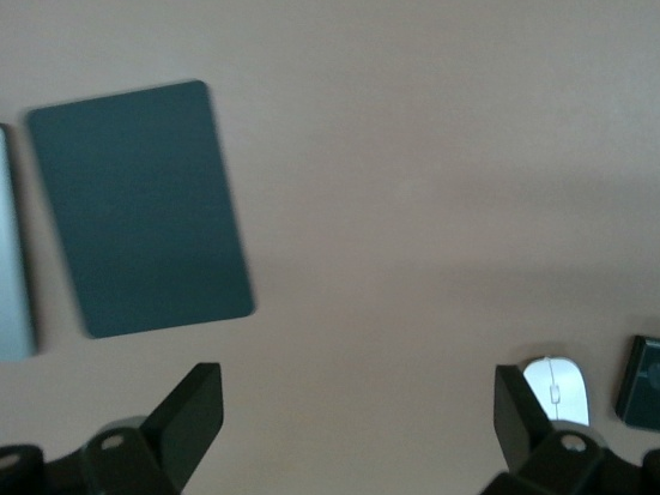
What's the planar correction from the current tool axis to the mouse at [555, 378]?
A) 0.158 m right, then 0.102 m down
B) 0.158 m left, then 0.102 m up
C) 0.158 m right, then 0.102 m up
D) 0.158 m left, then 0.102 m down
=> A
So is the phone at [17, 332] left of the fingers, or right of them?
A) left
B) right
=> A
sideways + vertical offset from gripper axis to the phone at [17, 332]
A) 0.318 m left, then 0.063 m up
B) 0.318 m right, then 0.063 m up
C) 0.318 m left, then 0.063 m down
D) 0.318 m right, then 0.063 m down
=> C
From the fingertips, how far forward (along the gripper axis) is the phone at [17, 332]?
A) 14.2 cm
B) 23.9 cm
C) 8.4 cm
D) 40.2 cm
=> B
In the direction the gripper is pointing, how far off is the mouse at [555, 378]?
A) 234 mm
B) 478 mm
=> A
